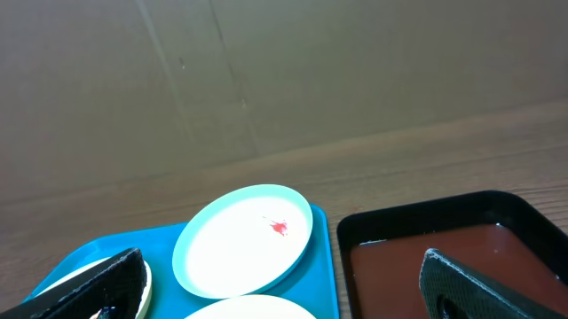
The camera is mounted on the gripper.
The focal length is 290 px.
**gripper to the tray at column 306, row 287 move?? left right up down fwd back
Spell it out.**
right twenty-six millimetres, down one hundred eighty millimetres, forward one hundred forty-nine millimetres

